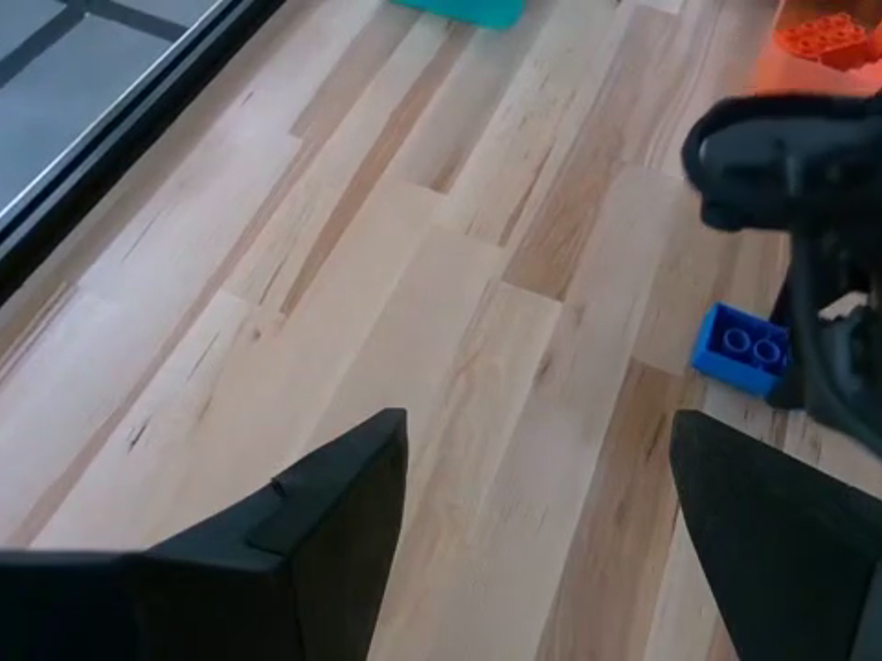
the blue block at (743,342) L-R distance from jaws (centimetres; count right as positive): 12
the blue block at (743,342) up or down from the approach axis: down
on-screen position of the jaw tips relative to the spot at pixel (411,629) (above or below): above
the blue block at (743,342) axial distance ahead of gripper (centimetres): 19
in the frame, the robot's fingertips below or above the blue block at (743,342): below
